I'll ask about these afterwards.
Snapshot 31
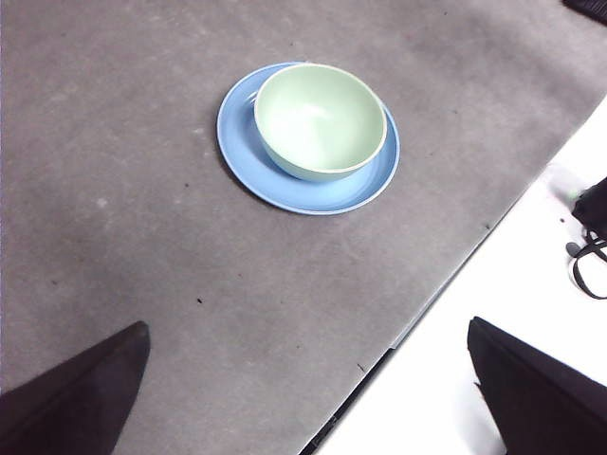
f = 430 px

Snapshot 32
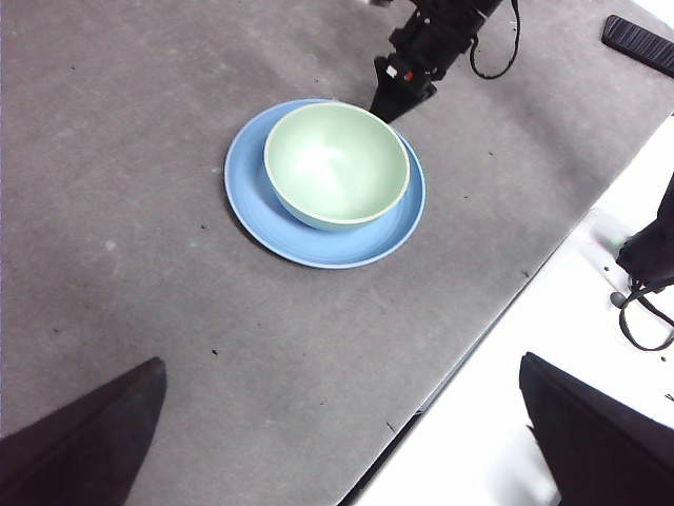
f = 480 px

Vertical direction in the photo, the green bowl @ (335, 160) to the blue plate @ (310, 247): down.
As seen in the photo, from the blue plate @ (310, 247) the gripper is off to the right.
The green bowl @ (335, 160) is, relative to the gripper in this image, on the left.
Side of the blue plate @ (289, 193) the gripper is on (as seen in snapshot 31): right
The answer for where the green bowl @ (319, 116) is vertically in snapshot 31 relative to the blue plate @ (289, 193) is up.
